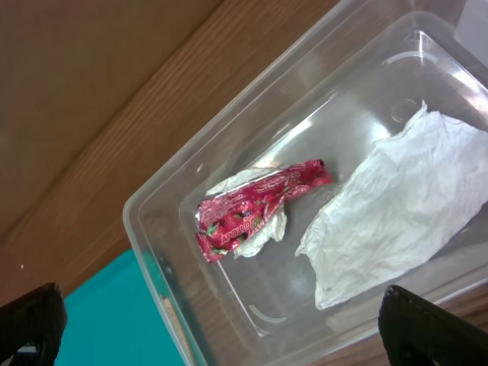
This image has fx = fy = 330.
(1) For the white napkin at (425, 179), what's the left/right correction for the gripper?
Solution: 16.4 centimeters to the right.
(2) For the red wrapper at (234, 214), what's the left/right correction for the gripper?
Solution: 1.2 centimeters to the right.
(3) Going 40 centimeters along the direction the fingers point: short of the red wrapper still?
Solution: no
(4) gripper pushed 10 centimeters where it points... still short of the white napkin at (425, 179)?
Solution: yes
